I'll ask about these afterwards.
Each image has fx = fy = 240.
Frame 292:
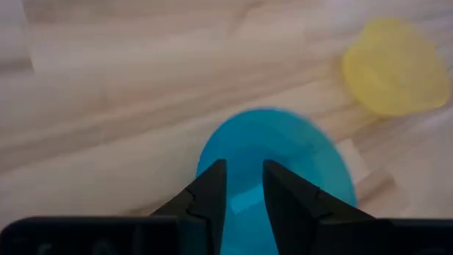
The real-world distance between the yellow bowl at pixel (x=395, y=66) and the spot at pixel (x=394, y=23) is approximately 60 millimeters.
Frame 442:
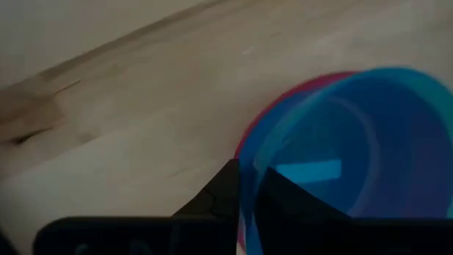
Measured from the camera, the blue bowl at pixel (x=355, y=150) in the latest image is 134 millimeters away.
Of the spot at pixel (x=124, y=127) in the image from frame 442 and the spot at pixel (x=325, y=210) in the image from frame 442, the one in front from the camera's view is the spot at pixel (x=325, y=210) in the image from frame 442.
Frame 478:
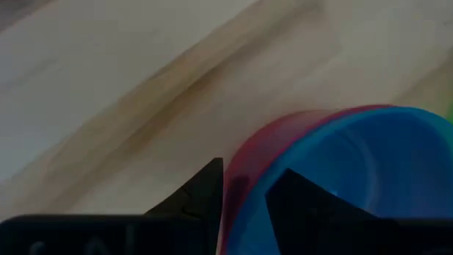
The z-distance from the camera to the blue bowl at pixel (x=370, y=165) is 140 millimeters.
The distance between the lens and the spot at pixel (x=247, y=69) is 120 millimeters.
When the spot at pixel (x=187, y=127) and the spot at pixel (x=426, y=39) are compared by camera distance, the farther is the spot at pixel (x=426, y=39).
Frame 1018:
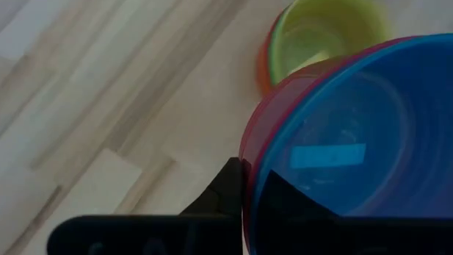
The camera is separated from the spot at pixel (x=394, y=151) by 137 millimeters.
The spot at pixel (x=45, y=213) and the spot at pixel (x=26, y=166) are 46 millimeters apart.
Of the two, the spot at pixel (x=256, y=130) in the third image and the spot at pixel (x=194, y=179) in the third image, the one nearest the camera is the spot at pixel (x=194, y=179) in the third image.
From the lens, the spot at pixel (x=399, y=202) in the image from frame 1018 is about 136 millimeters away.
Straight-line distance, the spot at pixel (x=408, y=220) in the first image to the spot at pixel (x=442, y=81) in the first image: 338 millimeters.
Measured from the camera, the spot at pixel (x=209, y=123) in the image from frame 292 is 209 millimeters away.
